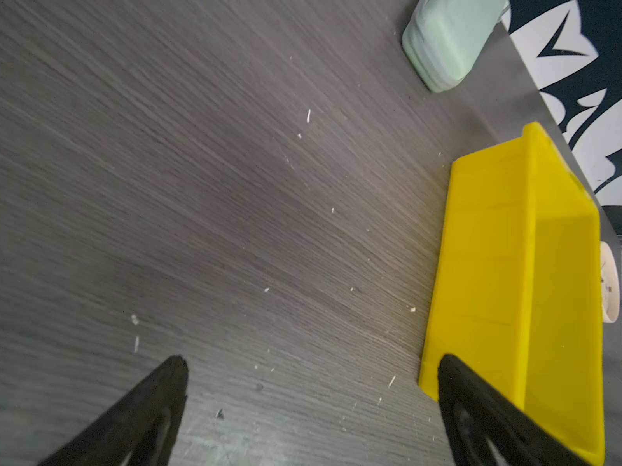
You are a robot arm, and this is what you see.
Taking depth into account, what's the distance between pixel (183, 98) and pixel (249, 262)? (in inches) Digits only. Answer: 3.8
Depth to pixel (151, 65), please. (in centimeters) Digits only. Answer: 13.7
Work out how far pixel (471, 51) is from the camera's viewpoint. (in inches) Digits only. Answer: 10.0
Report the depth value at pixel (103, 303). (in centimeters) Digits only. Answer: 11.9
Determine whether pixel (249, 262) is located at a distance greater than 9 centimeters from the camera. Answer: Yes
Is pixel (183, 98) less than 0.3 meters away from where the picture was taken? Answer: Yes
